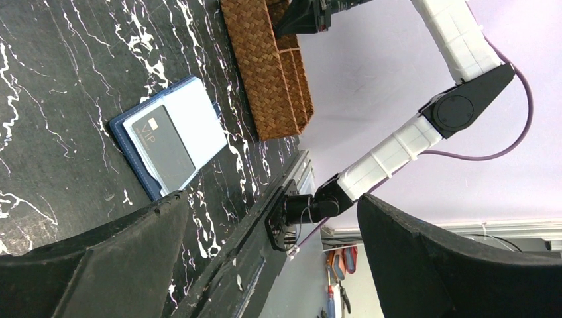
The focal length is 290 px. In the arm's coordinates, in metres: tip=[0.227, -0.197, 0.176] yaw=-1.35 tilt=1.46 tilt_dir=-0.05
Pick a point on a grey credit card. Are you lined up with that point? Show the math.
Grey credit card: at (153, 127)
Spot straight below the gripper: (60, 218)
Offset right in the image ~ 0.057 m
Offset up in the image ~ 0.102 m
Image right, in the arm's axes = (cos(yaw), sin(yaw)) = (cos(-1.35), sin(-1.35)) = (0.219, -0.976)
Image up, in the arm's axes = (-sin(yaw), cos(yaw)) = (0.976, 0.219)
Move = offset right * image right + offset up * image up = 0.057 * (0.219, -0.976) + 0.102 * (0.976, 0.219) = (0.112, -0.033) m
New position = tip + move = (0.227, -0.197) + (0.112, -0.033) = (0.339, -0.230) m
Length of the move = sqrt(0.112**2 + (-0.033)**2) = 0.117 m
Lined up (within 0.02 m)? 0.117 >= 0.02, so no
